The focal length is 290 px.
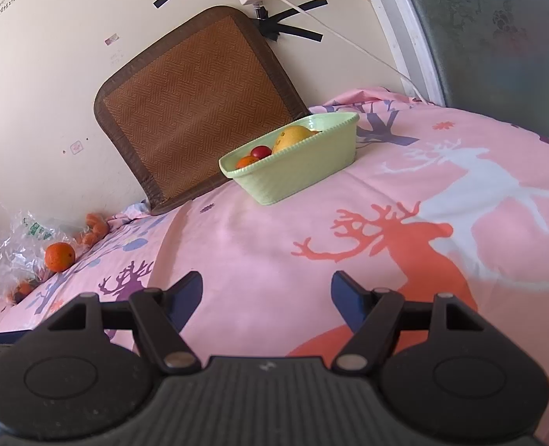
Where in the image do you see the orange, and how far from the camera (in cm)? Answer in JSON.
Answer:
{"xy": [59, 256], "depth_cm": 47.5}

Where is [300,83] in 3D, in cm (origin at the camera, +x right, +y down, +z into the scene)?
(5.7, -29.4, 56.6)

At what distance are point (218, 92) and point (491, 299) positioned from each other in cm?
56.3

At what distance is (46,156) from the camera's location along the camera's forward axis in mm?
549

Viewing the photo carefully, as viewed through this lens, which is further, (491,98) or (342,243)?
(491,98)

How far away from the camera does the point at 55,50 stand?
0.445 meters

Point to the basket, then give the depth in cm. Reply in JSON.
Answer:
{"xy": [295, 168], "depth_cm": 31.2}

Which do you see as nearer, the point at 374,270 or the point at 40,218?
the point at 374,270

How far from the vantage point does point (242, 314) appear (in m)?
0.203

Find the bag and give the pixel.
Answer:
(14,246)

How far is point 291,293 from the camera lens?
200 mm

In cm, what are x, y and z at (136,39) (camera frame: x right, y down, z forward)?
(-29.3, -38.7, 47.7)

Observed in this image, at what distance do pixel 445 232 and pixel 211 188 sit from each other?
1.431 ft

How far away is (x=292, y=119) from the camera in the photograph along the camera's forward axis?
574mm

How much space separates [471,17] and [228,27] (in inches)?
17.80

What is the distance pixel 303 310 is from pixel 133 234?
1.369 feet

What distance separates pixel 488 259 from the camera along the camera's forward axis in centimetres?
14.2

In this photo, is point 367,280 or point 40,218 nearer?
point 367,280

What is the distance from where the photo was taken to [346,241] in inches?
8.64

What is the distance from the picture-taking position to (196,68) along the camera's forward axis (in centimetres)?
51.0
